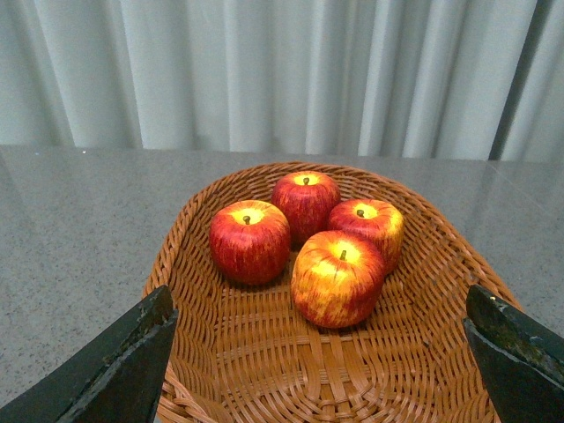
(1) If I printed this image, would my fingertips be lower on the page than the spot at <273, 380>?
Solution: no
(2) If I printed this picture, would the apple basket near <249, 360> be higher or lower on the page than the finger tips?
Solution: lower
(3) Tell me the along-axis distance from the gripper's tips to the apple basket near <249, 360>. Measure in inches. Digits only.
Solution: 3.3
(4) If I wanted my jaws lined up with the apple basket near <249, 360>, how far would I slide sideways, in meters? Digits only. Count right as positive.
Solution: -0.031
